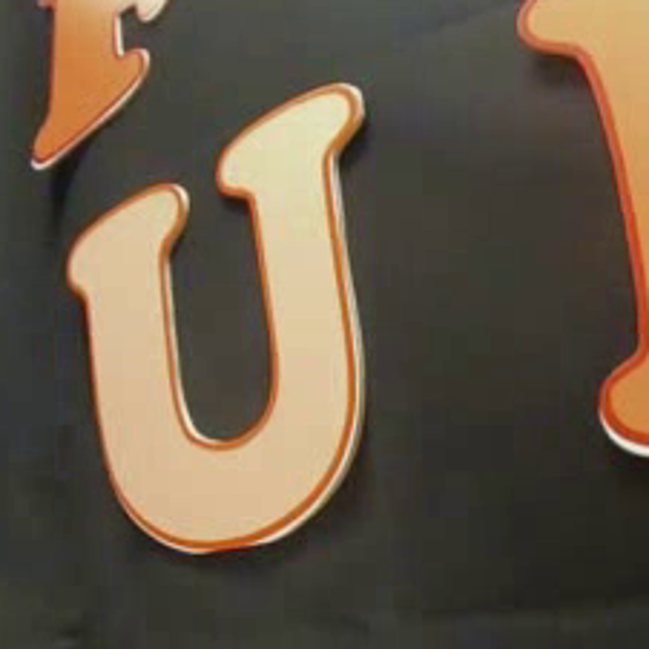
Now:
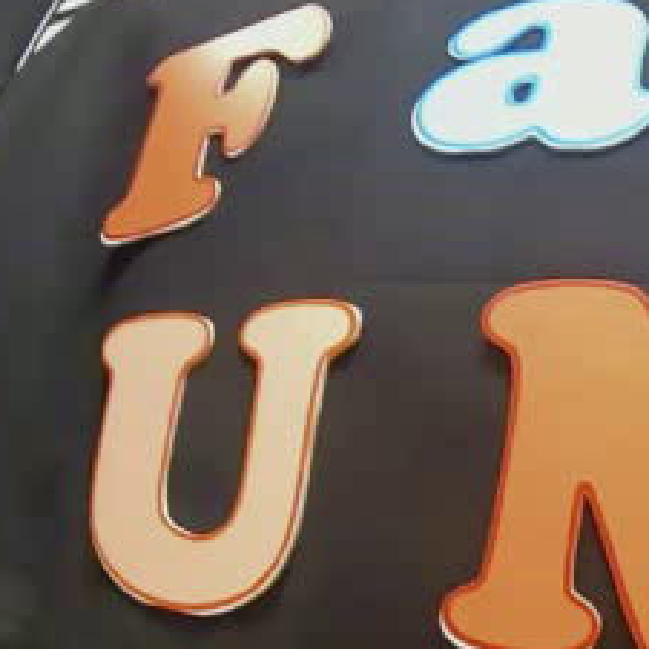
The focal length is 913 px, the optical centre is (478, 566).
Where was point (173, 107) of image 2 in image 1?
[72, 8]
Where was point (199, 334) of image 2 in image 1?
[169, 205]
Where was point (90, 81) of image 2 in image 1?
out of view
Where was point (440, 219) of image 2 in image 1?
out of view
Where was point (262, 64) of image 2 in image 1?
out of view
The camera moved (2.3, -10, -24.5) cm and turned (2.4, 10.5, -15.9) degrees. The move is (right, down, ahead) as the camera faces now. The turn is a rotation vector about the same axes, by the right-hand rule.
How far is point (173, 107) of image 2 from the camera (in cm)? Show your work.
Same point in image 1: (72, 8)
Lens distortion: too large to triangulate
Depth by eye ≈ 90.4 cm
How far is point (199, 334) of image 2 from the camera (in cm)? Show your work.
Same point in image 1: (169, 205)
Lens distortion: too large to triangulate
Depth by eye ≈ 83.4 cm
